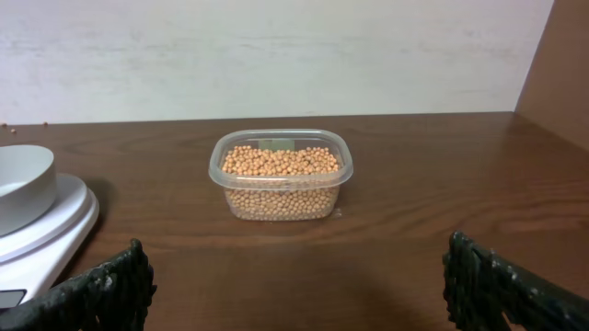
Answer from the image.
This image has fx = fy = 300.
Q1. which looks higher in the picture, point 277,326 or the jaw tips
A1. the jaw tips

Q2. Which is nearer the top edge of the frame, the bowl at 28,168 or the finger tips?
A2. the bowl at 28,168

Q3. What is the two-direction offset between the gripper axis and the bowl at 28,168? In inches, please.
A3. left: 11.7 in, then down: 2.8 in

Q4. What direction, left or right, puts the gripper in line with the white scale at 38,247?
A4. left

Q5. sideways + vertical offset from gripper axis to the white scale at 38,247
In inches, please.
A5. left: 9.7 in, then down: 4.8 in

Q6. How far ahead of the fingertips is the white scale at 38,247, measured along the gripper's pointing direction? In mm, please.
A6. about 153 mm

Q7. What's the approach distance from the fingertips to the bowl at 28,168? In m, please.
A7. about 0.225 m

